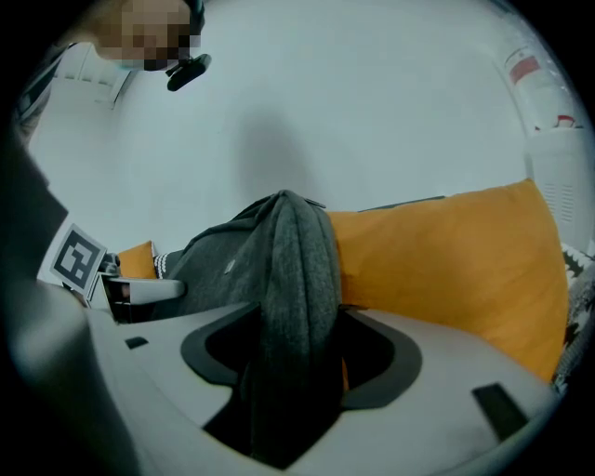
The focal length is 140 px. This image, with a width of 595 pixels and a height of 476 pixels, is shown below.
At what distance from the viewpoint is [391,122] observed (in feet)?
0.852

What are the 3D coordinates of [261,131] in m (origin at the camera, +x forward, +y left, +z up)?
(0.344, 0.105, 0.305)

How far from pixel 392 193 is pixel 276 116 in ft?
1.248

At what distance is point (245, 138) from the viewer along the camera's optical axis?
0.359 m

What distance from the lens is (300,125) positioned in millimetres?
318

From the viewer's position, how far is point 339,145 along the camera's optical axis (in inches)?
12.26

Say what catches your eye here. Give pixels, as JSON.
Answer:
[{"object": "backpack", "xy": [294, 270]}]

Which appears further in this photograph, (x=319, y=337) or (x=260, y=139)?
(x=260, y=139)

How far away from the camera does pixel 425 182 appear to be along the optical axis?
0.913 ft

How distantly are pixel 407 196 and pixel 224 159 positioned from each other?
1.802 ft

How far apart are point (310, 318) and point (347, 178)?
0.337m

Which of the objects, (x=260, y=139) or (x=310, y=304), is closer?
(x=310, y=304)

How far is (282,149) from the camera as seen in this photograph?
1.137 feet

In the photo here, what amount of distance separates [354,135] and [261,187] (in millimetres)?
288

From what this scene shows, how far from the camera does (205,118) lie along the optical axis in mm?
368

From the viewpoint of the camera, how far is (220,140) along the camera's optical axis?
0.378 metres

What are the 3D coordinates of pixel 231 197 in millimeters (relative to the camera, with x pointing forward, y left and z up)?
(419, 213, 127)

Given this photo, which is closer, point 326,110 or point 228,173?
point 326,110
